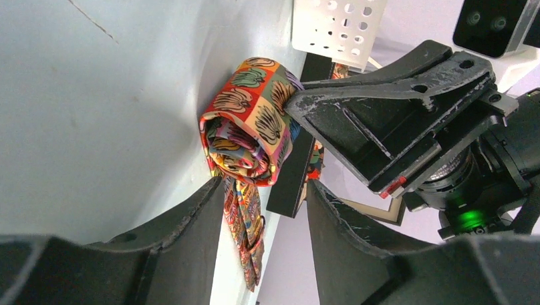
1. Along the viewing direction, how far away is the point at (117, 179)? No need to be exact.
Approximately 4 inches
2. Say the depth of the point at (232, 194). No need to be exact.
Approximately 9 inches
3. How far does the small coil at (247, 123) lie from the point of view of this shot? No need to be exact.
Approximately 5 inches
4. What's the camera's distance to the point at (218, 45)? No need to be exact.
Approximately 6 inches
5. How far is the point at (343, 105) from where the picture was taken? No need to be exact.
Approximately 6 inches
6. The point at (303, 224) and the point at (252, 221): which of them is farther from the lens?
The point at (303, 224)
